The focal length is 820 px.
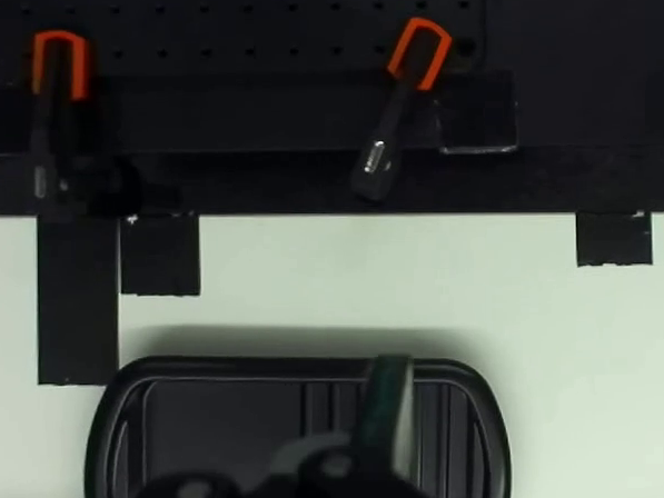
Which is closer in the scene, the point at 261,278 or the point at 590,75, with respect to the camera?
the point at 590,75

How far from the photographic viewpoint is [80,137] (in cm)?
53.6

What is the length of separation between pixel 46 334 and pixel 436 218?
0.843 feet

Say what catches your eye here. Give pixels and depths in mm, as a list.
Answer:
- black tray (212, 415): 528 mm

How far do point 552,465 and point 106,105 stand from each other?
36.1 centimetres

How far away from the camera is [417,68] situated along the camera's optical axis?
495 mm

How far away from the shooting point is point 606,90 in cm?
49.5

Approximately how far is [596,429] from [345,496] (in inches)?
17.47

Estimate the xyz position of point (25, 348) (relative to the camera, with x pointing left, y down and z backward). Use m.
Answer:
(0.190, 0.064, -0.554)

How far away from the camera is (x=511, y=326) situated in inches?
20.23

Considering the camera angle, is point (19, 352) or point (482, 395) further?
point (19, 352)

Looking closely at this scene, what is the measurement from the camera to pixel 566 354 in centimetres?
51.0

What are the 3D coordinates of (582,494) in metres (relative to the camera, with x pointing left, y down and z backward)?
(-0.163, 0.161, -0.513)

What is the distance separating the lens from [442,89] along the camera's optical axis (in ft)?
1.666

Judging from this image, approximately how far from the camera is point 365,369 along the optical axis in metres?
0.505

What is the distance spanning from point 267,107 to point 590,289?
23.3cm

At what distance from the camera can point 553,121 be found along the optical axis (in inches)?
19.70
